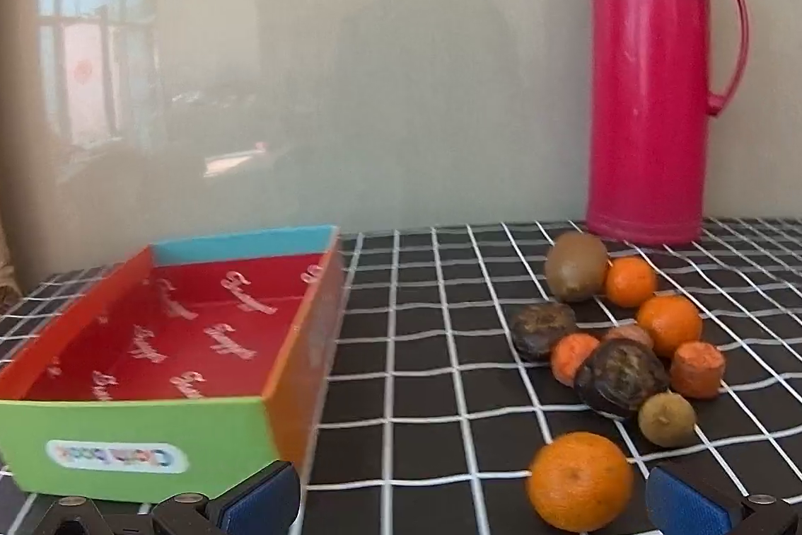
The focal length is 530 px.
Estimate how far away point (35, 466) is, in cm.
18.2
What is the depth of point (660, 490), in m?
0.12
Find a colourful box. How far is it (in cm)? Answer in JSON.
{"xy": [182, 375], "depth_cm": 29.8}
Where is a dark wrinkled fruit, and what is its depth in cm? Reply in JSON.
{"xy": [618, 378], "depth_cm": 25.2}
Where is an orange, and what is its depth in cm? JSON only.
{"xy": [579, 484], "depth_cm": 18.3}
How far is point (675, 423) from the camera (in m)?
0.23
